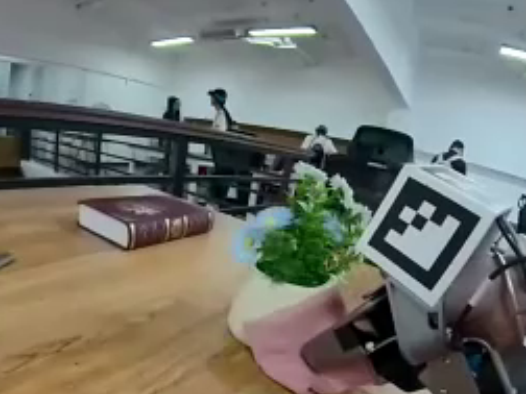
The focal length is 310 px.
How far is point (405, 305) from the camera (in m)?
0.179
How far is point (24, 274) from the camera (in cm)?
33.9
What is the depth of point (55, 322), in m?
0.274
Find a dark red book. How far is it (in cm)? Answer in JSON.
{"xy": [147, 222], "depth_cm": 50.0}
